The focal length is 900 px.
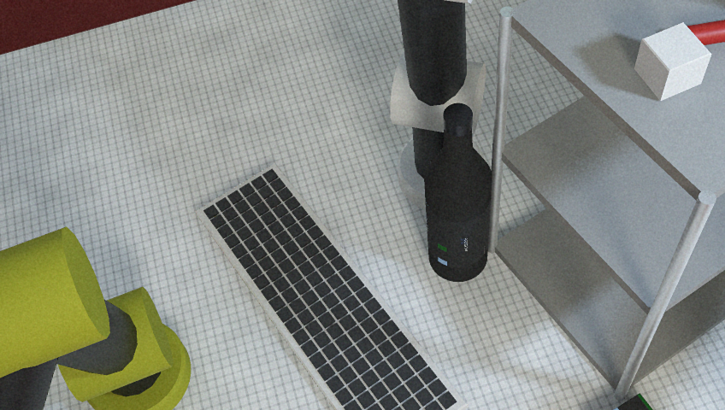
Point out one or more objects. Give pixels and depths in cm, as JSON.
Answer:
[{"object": "bottle", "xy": [457, 201], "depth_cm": 98.4}, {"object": "block", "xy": [672, 61], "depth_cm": 70.2}, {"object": "keyboard", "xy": [323, 301], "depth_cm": 113.1}]

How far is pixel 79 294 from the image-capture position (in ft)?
2.286

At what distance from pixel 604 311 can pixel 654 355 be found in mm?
77

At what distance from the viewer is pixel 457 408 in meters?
1.044

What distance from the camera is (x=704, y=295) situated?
1.090m

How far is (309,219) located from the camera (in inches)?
47.04

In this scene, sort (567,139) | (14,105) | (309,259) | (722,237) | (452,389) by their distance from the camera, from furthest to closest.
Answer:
(14,105), (309,259), (452,389), (567,139), (722,237)

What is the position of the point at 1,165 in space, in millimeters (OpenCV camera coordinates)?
(-527, -58, 1311)

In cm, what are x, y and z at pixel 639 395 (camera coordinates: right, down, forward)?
(31.4, 21.5, 101.7)

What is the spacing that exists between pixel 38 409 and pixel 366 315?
44.8cm

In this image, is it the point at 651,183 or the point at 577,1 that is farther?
the point at 651,183

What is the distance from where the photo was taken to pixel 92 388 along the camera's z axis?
0.991 metres

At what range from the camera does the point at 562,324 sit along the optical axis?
1089 millimetres

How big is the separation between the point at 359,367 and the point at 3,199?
0.582 meters

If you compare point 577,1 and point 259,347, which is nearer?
point 577,1

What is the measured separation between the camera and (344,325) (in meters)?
1.110

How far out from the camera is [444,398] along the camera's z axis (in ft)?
3.442

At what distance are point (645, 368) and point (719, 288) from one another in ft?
0.475
